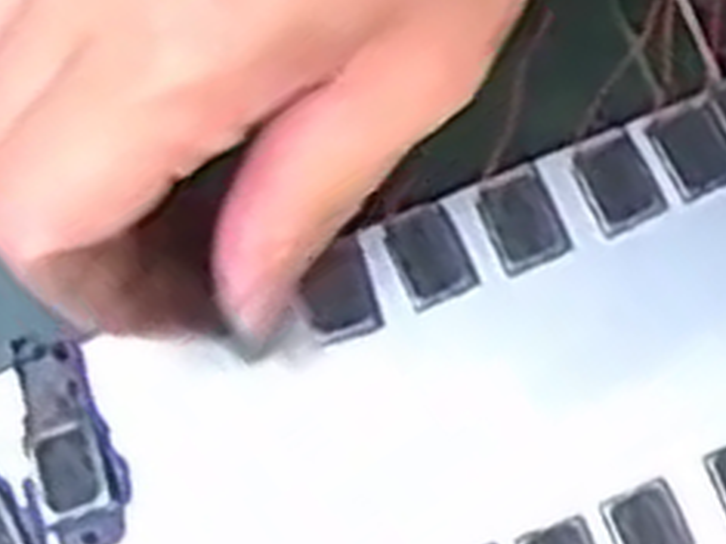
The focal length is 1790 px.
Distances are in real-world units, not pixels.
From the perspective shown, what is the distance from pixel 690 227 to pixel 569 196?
2.3 cm

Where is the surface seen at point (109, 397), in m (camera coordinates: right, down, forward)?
(-0.045, 0.022, 0.324)

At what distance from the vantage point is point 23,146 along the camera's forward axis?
0.908ft

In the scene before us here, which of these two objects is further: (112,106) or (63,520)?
(63,520)

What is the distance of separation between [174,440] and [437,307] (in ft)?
0.171

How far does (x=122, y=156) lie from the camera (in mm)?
269

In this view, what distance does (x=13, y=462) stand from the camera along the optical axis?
32.1 cm

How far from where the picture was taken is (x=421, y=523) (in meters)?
0.315

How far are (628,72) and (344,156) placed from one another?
0.067 m

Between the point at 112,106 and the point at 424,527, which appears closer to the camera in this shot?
the point at 112,106

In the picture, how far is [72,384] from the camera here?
324 mm

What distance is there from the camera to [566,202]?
324mm

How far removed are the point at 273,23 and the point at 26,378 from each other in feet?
0.319

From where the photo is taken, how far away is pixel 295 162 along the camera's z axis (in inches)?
11.49

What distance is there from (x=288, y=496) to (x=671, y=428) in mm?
69

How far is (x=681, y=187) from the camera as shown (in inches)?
12.69

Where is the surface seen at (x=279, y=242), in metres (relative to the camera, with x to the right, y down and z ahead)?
(-0.014, -0.005, 0.298)

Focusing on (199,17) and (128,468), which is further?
(128,468)

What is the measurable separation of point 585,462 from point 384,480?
0.117 ft

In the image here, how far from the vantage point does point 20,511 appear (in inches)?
12.52

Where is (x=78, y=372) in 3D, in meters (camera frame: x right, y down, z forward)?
(-0.050, 0.018, 0.325)
